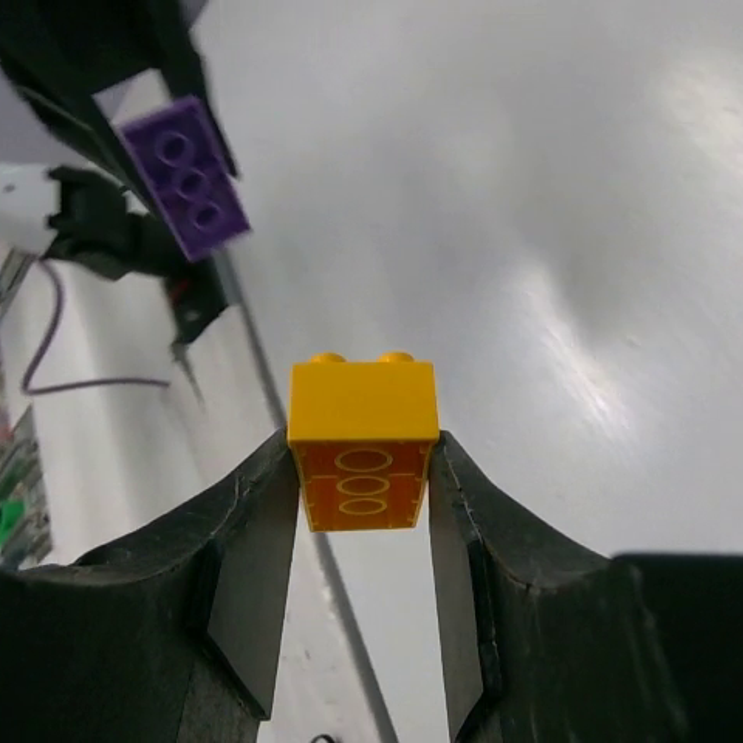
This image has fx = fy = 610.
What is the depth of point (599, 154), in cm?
36.0
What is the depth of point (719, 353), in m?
0.308
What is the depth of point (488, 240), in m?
0.407
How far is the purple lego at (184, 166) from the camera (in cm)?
24.6
